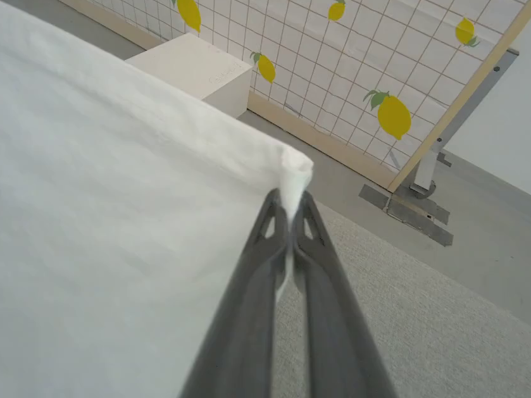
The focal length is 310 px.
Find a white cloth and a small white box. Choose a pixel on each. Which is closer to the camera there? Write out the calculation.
White cloth: pixel (72, 185), depth ≈ 17.7 cm
Small white box: pixel (185, 61), depth ≈ 79.3 cm
Comparison: 17.7 < 79.3
Answer: white cloth
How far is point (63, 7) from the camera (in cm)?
112.0
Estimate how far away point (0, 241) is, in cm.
17.7
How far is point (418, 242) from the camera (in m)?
0.759
